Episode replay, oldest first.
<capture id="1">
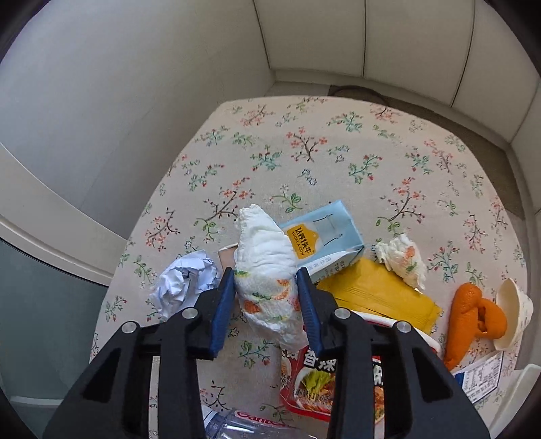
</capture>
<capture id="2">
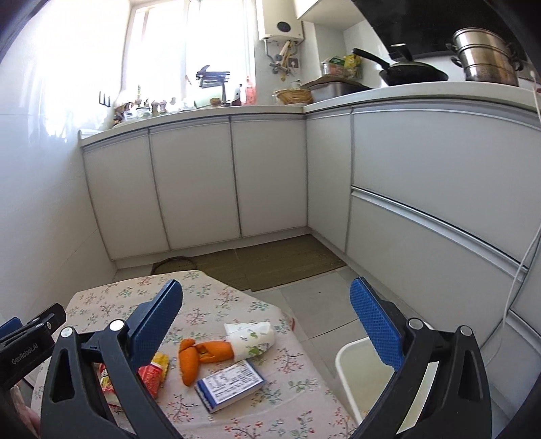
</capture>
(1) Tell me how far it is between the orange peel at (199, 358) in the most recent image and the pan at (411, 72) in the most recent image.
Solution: 105.4 centimeters.
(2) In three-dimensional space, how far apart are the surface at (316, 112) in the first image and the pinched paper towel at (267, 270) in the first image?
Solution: 25.0 centimeters.
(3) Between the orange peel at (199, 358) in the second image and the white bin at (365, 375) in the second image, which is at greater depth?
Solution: The white bin.
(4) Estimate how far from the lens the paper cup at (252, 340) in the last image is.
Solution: 31.1 centimeters.
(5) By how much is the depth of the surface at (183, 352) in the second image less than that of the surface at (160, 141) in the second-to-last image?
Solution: 11.4 centimeters.
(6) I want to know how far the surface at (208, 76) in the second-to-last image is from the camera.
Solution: 45.3 centimeters.
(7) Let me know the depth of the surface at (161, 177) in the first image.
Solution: 44.0 centimeters.
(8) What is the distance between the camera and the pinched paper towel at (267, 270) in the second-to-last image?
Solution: 11.4 centimeters.
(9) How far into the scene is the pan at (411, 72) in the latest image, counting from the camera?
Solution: 48.0 centimeters.
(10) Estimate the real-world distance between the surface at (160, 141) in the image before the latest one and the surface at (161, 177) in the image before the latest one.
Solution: 8.5 centimeters.
